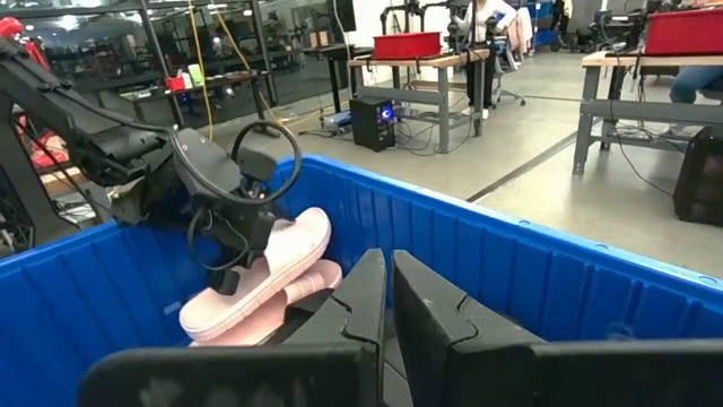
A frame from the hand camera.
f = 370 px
[request] I want to know how far the point at (173, 81) is from the point at (616, 214). In meters, please. No need to be exact.
[reply] 4.1 metres
[request] Compared with the point at (146, 159), is the point at (525, 110) farther from the camera?
[reply] Yep
[request] What's the depth of the point at (665, 180) in this frame? In meters, please. No need to be exact.
[reply] 2.6 metres
[request] Could you work out the distance between the point at (525, 110) and the point at (159, 173)? In meters, please. No need to be exact.
[reply] 4.9 metres
[request] Determine whether the point at (159, 173) is positioned at a distance of less than 0.2 metres from the camera.
[reply] Nope
